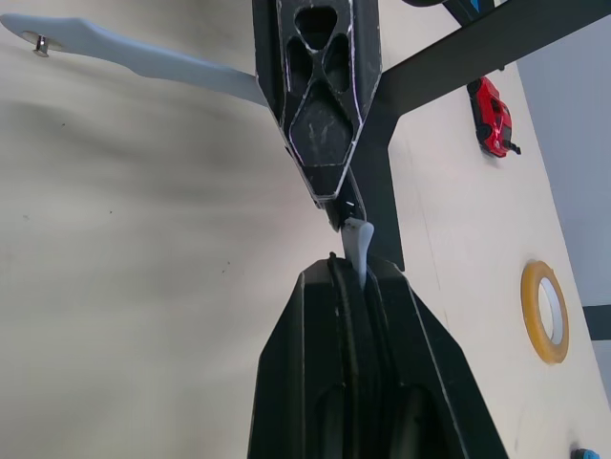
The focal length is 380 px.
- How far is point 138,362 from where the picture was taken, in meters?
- Point 138,362 sits about 0.133 m away.
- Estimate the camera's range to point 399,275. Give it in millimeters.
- It's 76 mm away.
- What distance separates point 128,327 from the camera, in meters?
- That's 0.133 m.
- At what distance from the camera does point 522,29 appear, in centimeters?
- Close to 18.9 cm.
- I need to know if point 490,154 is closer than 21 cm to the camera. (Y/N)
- N
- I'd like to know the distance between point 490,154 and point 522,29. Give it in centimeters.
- Close to 26.7 cm.
